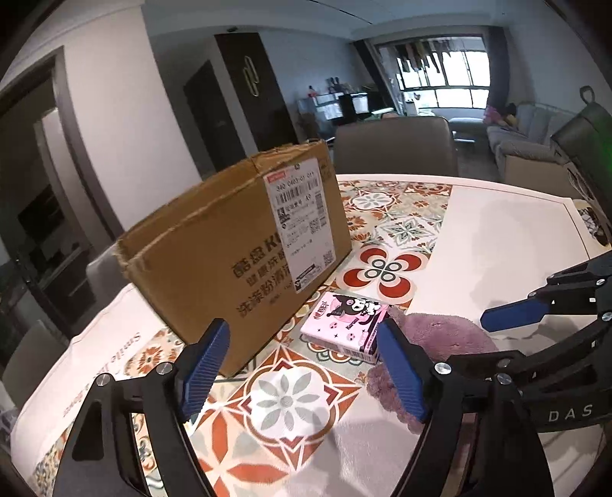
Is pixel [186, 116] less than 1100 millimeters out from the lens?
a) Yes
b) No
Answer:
b)
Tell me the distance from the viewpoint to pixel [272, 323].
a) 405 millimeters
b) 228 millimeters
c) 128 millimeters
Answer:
b)
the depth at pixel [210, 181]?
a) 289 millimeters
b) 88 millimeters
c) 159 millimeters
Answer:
a)
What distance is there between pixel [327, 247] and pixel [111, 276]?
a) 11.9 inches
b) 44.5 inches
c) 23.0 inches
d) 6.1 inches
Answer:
c)
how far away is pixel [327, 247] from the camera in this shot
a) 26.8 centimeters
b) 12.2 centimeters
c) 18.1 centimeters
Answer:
a)
